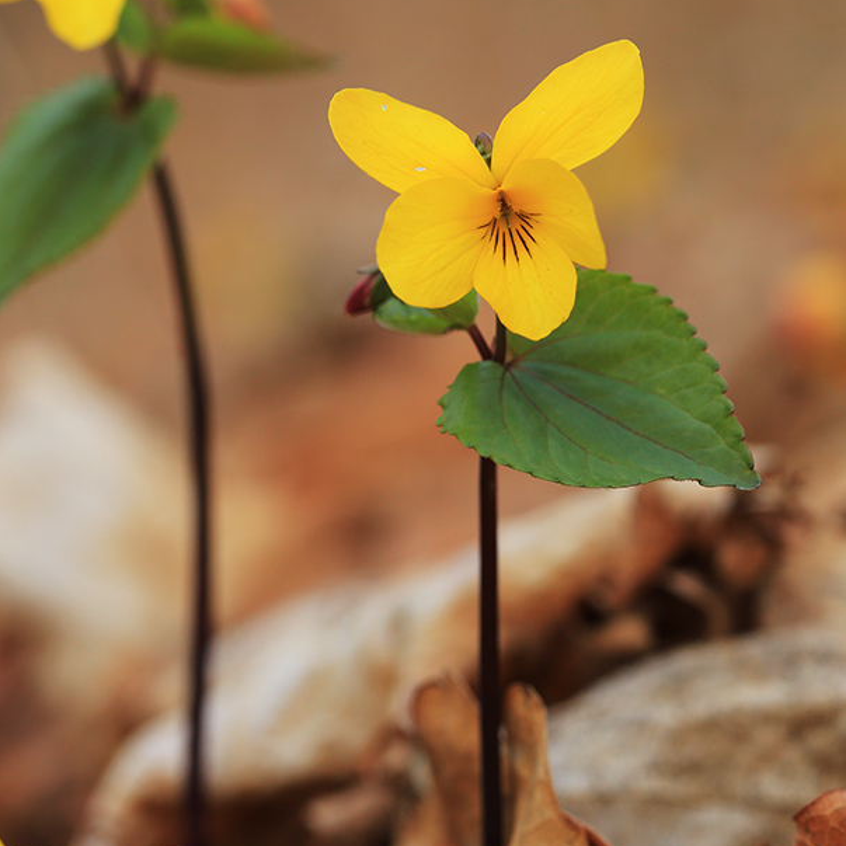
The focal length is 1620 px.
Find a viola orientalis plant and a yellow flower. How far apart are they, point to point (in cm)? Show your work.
Viola orientalis plant: pixel (121, 108), depth: about 14.7 cm
Yellow flower: pixel (495, 197), depth: about 9.4 cm
Offset in the image plane: about 3.4 cm
Depth offset = 14.7 - 9.4 = 5.3 cm
Distance = sqrt(offset in the image plane^2 + depth offset^2) = sqrt(3.4^2 + 5.3^2) = 6.3 cm
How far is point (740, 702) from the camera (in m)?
0.133
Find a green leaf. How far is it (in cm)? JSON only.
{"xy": [605, 397], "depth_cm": 9.6}
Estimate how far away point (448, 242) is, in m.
0.094
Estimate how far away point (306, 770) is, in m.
0.170
